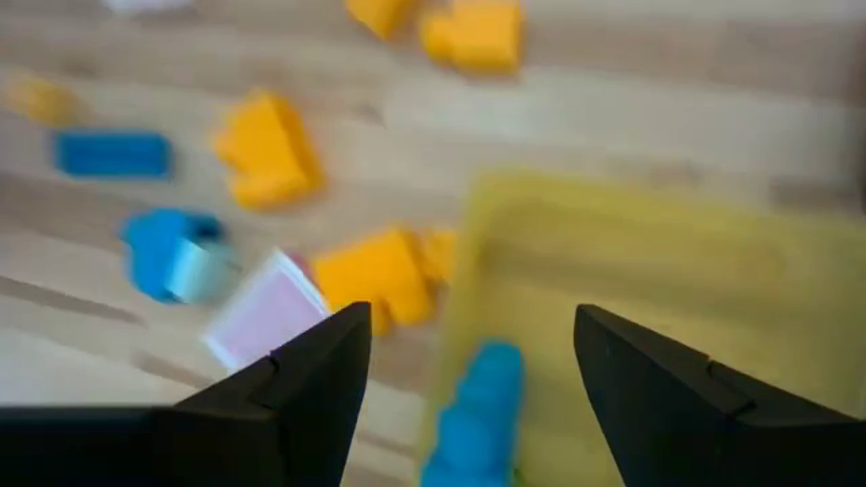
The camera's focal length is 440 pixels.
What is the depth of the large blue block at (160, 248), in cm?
32.1
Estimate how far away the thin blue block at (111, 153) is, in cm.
33.5
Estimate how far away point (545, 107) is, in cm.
27.2
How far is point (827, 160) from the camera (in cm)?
23.8
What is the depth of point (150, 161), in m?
0.328
